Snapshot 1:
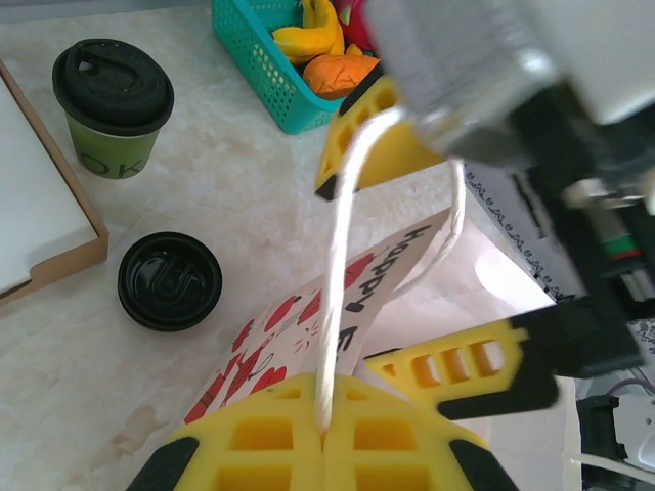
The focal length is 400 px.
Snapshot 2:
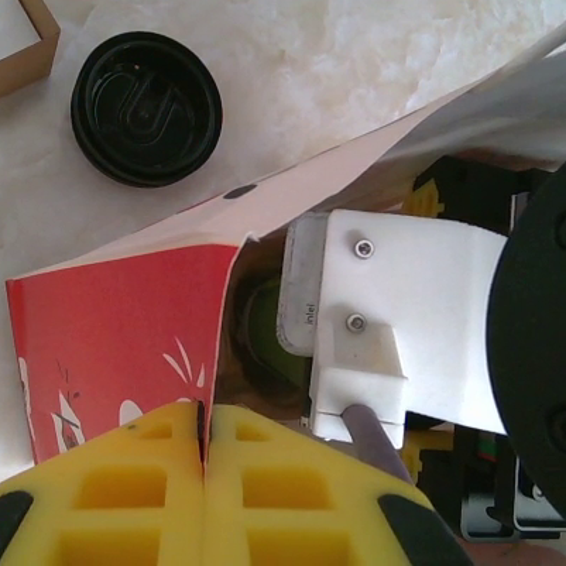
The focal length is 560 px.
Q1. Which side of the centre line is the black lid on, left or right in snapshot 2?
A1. Left

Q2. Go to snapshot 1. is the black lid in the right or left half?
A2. Left

